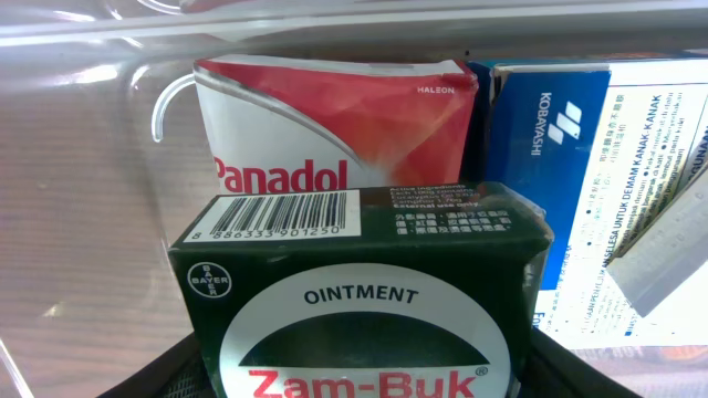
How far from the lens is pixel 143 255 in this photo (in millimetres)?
151

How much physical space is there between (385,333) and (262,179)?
0.05 meters

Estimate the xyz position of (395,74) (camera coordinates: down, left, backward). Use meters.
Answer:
(-0.030, -0.009, -0.086)

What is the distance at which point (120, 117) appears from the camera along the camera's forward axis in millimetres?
129

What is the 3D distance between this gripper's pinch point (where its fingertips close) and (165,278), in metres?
0.10

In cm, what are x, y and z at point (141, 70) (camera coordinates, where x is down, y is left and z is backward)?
(-4.5, 7.4, -12.2)

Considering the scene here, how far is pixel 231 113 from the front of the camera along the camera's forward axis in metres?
0.09

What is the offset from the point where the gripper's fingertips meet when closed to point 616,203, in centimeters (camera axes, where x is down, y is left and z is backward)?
(-3.3, -7.6, -0.7)

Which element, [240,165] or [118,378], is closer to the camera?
[240,165]

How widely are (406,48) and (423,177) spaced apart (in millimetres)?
52

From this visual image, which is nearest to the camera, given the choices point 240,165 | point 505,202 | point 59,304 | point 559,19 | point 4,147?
point 505,202

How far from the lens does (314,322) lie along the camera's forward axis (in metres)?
0.06

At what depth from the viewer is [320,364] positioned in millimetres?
65

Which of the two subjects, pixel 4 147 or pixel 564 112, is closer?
pixel 564 112

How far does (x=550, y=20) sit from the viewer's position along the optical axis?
0.11 m

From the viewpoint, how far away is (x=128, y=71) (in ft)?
0.40

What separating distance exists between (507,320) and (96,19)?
0.15 metres

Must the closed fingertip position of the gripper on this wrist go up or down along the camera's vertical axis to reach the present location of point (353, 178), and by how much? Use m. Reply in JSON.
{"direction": "up", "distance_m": 0.039}

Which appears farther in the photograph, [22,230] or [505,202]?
[22,230]

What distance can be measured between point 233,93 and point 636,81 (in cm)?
10.0

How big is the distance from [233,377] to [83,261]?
0.13 metres

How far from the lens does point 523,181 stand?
99mm

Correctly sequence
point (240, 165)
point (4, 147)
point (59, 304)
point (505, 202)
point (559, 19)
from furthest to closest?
point (59, 304)
point (4, 147)
point (559, 19)
point (240, 165)
point (505, 202)

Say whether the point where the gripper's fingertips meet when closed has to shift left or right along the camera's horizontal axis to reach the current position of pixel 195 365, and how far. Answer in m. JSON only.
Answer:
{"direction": "left", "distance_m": 0.030}

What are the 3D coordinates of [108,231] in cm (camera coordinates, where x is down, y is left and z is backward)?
(1.3, 10.2, -14.7)

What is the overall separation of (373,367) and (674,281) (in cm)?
8.3

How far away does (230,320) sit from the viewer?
0.06 m
